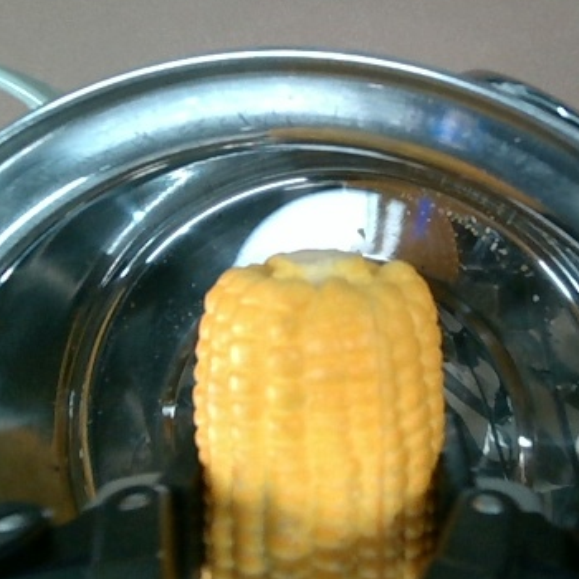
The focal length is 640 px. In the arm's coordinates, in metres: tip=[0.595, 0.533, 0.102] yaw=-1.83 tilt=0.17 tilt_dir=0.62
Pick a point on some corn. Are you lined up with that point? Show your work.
Corn: pixel (318, 381)
Where the gripper would land: (332, 449)
Gap right in the picture ≈ 0.005 m, after correcting for the viewing angle (in raw pixels, the point is left of the landing spot)
Gap up in the picture ≈ 0.028 m
Picture right, in the arm's axes = (cos(yaw), sin(yaw)) = (cos(-1.83), sin(-1.83)) = (-0.256, -0.967)
Picture up, in the arm's axes = (-sin(yaw), cos(yaw)) = (0.967, -0.256)
Move = gap right · picture right + gap up · picture up = 0.005 · (-0.256, -0.967) + 0.028 · (0.967, -0.256) = (0.026, -0.012) m
New position = tip + move = (0.595, 0.533) + (0.026, -0.012) = (0.621, 0.521) m
Distance to move = √(0.026² + (-0.012)²) = 0.029 m
Lined up (within 0.02 m)? 0.029 ≥ 0.02, so no
